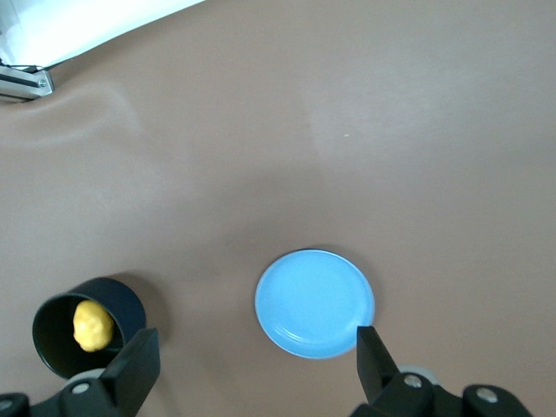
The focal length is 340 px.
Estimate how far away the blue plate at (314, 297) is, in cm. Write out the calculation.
True span ≈ 19.6 cm
Opposite edges: (281, 347), (345, 260)
Apparent span = √((345 − 281)² + (347 − 260)²) = 108 px
Distance from the camera = focal length × true span / apparent span = 340 × 19.6 / 108 = 61.7 cm
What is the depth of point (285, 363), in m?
0.62
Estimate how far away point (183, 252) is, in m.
0.61
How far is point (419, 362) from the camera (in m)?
0.59
